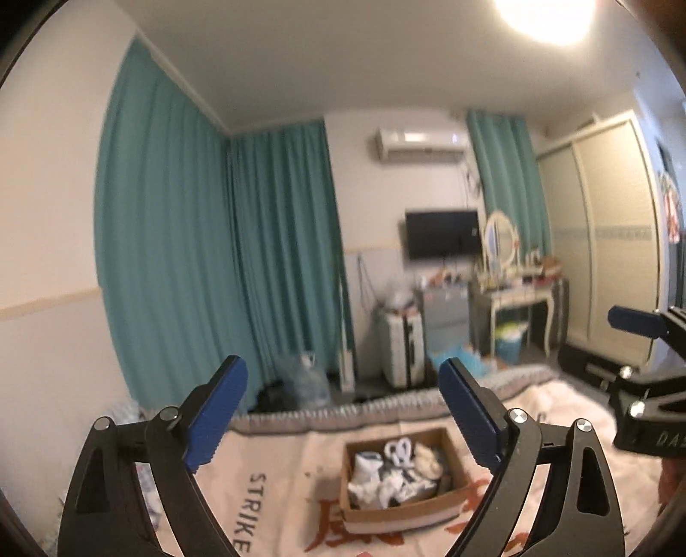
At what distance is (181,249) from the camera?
1.296 meters

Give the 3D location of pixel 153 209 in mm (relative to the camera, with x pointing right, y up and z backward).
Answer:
(-931, 392, -1038)

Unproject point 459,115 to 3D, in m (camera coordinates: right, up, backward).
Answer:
(1.231, 1.777, -2.103)

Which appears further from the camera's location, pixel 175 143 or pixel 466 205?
pixel 466 205

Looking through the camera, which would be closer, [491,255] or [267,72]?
[267,72]

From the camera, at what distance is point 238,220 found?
7.006 feet

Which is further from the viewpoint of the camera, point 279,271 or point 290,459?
point 279,271

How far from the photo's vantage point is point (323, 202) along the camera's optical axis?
7.239ft

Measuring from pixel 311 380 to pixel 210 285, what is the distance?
0.949m

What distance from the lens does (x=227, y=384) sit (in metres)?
0.094

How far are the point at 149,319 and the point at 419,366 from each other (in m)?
1.803

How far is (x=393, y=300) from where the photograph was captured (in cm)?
195.3

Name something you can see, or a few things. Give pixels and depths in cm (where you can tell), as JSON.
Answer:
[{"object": "box", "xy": [403, 512]}, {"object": "blanket", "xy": [282, 479], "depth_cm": 47.9}]

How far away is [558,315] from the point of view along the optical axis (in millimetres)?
1847

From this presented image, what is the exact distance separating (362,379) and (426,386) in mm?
605

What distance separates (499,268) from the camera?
2.105 meters

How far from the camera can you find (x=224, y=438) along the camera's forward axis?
1.991 feet

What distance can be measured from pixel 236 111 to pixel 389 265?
194.4 cm
